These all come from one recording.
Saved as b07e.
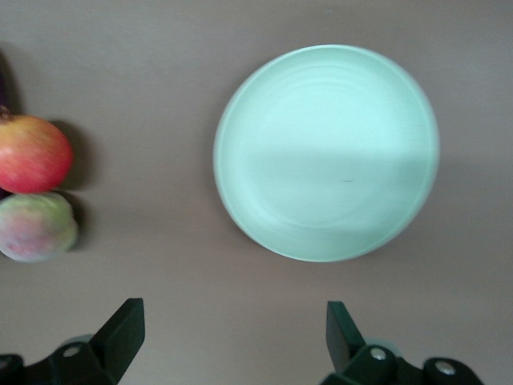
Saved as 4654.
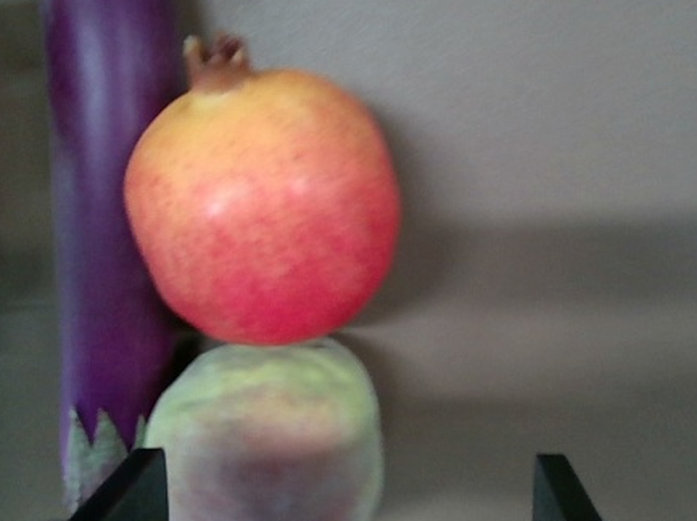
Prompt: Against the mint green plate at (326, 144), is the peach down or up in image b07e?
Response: down

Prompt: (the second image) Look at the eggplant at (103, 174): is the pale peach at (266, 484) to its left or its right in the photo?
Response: right

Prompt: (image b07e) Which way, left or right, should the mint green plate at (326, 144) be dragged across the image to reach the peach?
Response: left

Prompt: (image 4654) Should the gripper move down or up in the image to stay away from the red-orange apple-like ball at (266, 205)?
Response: down

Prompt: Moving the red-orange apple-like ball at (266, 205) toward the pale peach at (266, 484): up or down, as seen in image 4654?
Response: down

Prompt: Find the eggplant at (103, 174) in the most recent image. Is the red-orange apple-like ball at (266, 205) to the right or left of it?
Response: right

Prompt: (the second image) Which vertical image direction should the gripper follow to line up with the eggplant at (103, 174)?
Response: up

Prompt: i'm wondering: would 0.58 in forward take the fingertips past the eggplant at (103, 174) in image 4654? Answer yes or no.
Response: no

